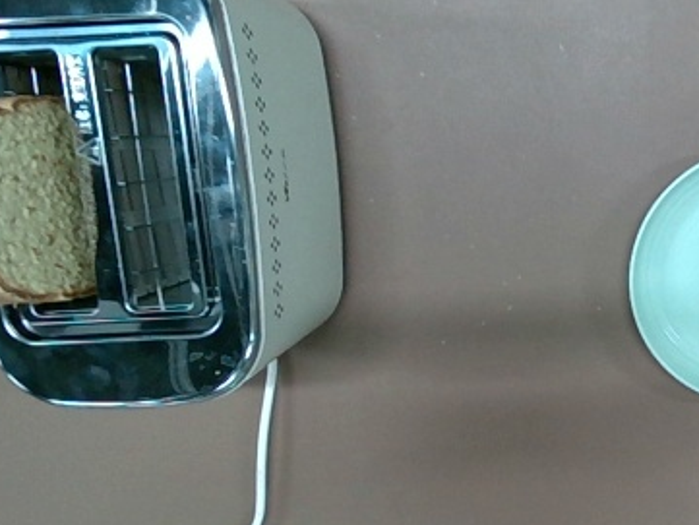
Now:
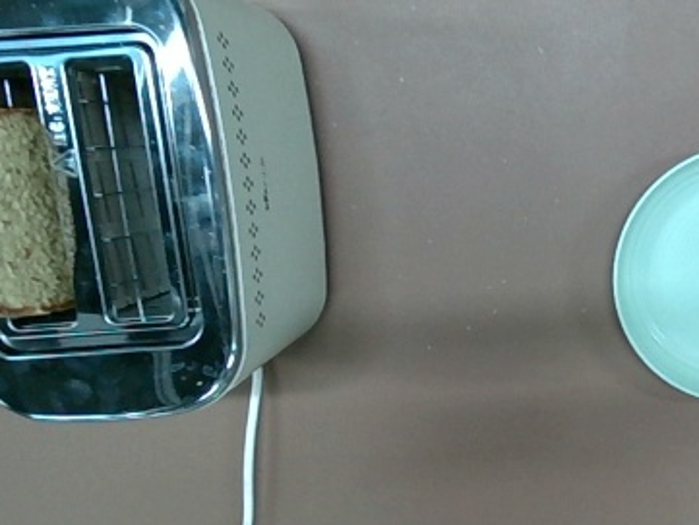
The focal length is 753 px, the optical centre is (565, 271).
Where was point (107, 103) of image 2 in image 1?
[132, 92]
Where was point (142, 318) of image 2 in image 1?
[161, 307]
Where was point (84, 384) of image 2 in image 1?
[103, 371]
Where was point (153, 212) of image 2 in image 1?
[175, 201]
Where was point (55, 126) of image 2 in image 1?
[80, 115]
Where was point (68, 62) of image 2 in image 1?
[95, 51]
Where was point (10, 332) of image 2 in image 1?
[32, 317]
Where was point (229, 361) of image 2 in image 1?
[247, 351]
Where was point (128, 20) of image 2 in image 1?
[154, 10]
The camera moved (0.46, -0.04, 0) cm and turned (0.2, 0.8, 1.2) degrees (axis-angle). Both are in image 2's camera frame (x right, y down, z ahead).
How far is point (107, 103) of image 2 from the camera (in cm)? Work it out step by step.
Same point in image 1: (132, 92)
Lens distortion: small
Without the rotation = (132, 92) rotated by (-0.2, -0.8, -1.2) degrees = (115, 103)
Parallax in x = 115 - 107 = 8 px, too small to triangulate
Depth ≈ 40.0 cm
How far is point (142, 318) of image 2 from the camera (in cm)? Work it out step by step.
Same point in image 1: (161, 307)
Lens distortion: small
Without the rotation = (161, 307) rotated by (-0.2, -0.8, -1.2) degrees = (148, 319)
Parallax in x = 148 - 142 = 6 px, too small to triangulate
Depth ≈ 40.4 cm
